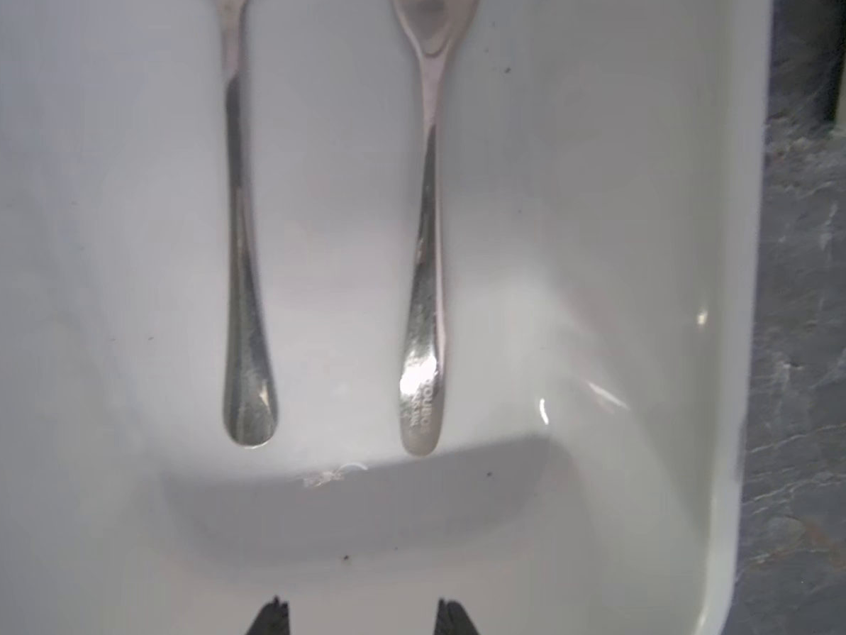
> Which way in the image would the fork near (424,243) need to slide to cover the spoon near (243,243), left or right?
left
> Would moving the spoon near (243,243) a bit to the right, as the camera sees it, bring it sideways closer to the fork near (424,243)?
yes
